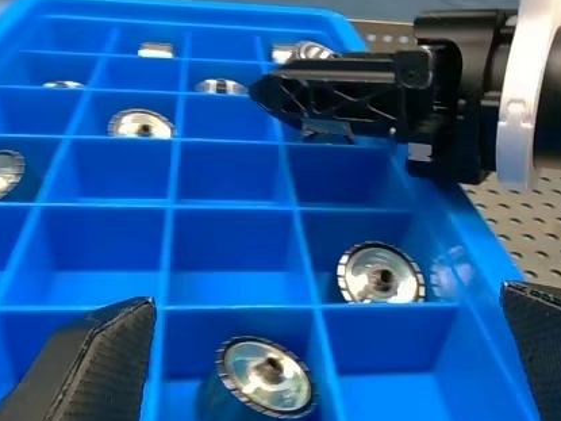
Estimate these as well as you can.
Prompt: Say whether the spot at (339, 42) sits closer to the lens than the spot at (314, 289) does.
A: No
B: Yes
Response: A

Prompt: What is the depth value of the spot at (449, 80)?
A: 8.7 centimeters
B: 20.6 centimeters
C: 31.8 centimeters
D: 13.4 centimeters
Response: B

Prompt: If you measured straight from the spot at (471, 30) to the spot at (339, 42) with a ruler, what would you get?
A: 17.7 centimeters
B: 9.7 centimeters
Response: A

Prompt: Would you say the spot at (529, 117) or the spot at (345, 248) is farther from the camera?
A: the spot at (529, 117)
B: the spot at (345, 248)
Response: B

